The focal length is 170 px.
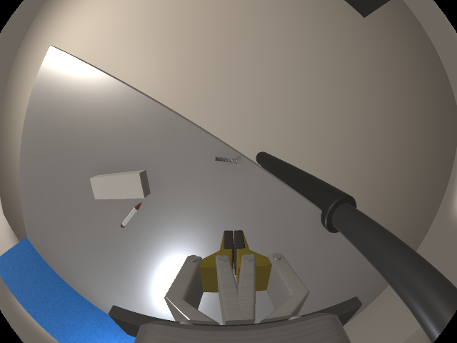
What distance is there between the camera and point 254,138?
3.499 feet

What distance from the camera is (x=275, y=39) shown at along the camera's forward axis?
903mm

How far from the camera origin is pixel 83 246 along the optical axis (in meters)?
0.324

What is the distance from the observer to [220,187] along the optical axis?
28.7cm

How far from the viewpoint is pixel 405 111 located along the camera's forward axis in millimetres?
994

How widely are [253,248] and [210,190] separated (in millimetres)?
156

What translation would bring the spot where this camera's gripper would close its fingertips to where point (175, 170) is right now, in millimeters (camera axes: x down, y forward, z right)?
(-52, 173, -94)

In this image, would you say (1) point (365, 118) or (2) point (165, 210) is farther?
(1) point (365, 118)

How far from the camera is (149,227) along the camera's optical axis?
0.999 feet

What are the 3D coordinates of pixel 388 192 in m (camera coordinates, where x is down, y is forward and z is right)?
(0.226, 1.188, 1.711)

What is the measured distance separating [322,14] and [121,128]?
1.750 m

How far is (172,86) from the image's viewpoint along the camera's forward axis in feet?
3.210

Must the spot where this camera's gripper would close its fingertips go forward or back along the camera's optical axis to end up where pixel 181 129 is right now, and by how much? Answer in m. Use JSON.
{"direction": "forward", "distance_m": 0.158}

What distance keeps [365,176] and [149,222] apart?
1624mm

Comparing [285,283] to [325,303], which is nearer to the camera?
[285,283]

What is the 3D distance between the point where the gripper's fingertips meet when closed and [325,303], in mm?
616

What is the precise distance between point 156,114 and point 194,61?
3.118 ft

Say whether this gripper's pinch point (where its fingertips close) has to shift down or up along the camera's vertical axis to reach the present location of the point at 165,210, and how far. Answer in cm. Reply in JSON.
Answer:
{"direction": "down", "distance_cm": 2.4}

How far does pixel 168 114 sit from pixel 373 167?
5.495 ft

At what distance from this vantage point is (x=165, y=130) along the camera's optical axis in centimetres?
26.4

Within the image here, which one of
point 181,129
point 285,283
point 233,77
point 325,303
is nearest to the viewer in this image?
point 285,283

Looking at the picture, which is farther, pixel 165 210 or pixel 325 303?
pixel 325 303

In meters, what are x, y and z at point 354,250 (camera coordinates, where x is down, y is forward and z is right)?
(0.219, 0.335, 0.353)

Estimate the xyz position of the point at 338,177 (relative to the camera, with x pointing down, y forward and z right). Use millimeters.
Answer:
(55, 1138, 882)

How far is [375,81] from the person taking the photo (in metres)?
0.948

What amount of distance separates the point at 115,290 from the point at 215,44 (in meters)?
1.418

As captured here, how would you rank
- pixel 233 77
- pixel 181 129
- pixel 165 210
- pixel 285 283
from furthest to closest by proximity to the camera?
pixel 233 77
pixel 165 210
pixel 181 129
pixel 285 283
